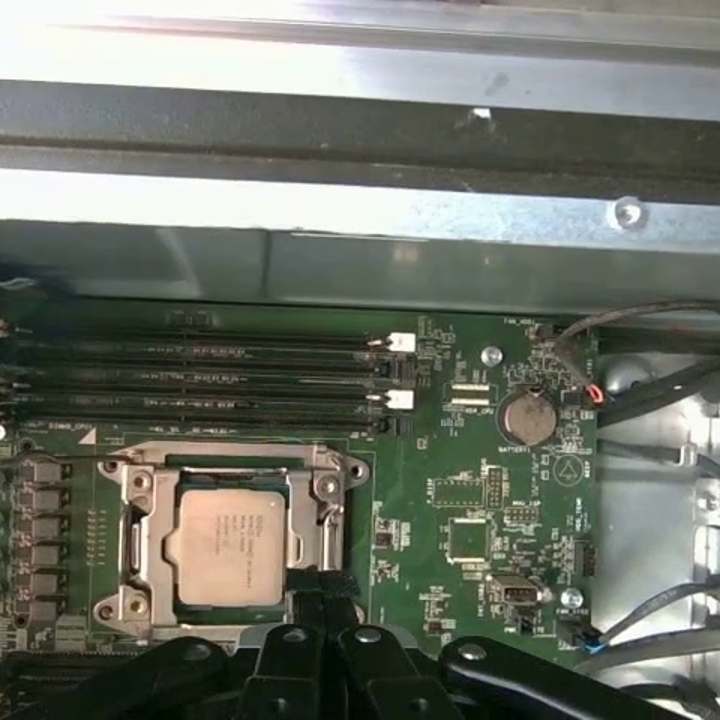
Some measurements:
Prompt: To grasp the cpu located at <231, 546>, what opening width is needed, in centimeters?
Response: about 4 cm

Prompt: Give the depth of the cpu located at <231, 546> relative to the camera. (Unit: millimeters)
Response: about 223 mm

